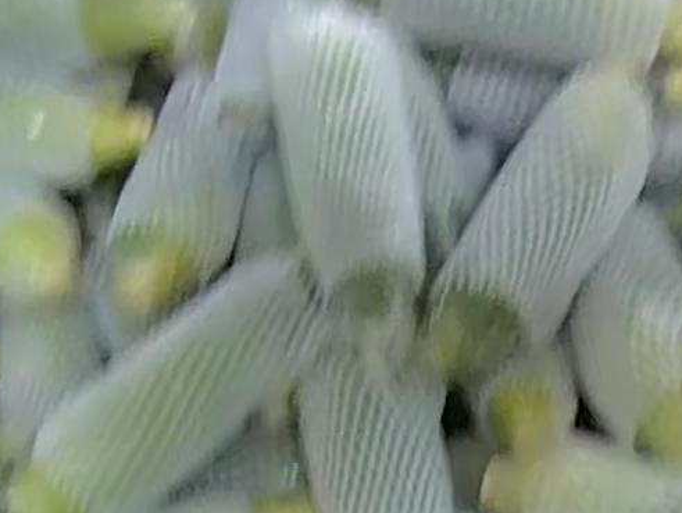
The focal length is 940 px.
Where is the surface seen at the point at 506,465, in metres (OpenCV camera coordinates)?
(0.092, 0.118, 0.527)

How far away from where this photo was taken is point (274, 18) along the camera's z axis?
0.702 metres

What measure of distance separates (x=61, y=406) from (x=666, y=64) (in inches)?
16.73

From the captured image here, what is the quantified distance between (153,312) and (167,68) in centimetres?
19.4

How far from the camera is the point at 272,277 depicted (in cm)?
53.0

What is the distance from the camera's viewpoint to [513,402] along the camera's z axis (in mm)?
546

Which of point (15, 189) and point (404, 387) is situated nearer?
point (404, 387)

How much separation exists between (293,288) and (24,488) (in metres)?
0.186

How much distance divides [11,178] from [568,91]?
355 millimetres

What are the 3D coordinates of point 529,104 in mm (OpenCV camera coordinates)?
(127, -100, 670)

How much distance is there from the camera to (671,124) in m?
0.621

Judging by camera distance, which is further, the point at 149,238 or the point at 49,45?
the point at 49,45

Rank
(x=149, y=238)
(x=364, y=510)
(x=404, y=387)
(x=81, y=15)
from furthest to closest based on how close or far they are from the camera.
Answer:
1. (x=81, y=15)
2. (x=149, y=238)
3. (x=404, y=387)
4. (x=364, y=510)

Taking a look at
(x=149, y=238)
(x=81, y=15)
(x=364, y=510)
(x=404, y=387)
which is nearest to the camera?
(x=364, y=510)

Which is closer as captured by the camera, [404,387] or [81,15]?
[404,387]

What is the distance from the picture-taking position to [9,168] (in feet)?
1.988

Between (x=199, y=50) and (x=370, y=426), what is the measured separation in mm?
315

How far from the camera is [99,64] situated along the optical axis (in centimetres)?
64.5

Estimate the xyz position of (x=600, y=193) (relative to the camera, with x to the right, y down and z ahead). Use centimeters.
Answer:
(14.7, -3.4, 55.9)

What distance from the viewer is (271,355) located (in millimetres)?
523

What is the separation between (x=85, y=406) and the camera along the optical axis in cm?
50.8

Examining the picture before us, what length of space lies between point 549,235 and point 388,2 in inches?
7.80

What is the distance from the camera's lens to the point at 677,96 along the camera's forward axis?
62.1 centimetres
